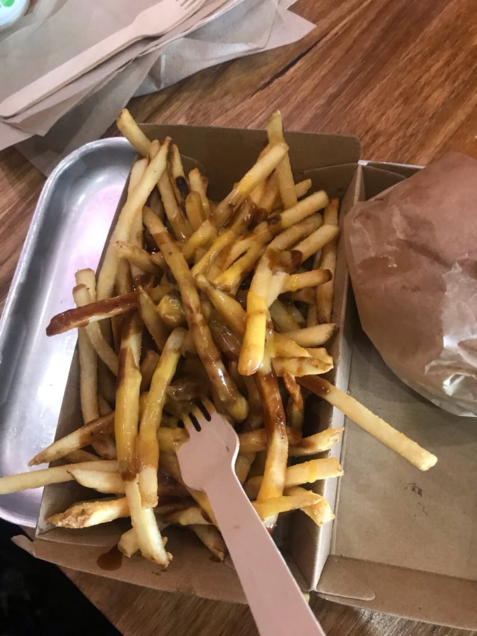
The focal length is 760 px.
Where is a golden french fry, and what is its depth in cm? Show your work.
Location: (198, 322)
Endpoints: (152, 214), (240, 419)
Size in the image = sqrt((240 - 152)**2 + (419 - 214)**2) = 223 px
True size ~ 8.5 cm
Distance from the camera = focal length * true size / size in the image = 760 * 8.5 / 223 = 29.0 cm
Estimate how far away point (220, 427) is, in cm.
28.3
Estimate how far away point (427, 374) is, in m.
0.30
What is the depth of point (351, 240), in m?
0.31
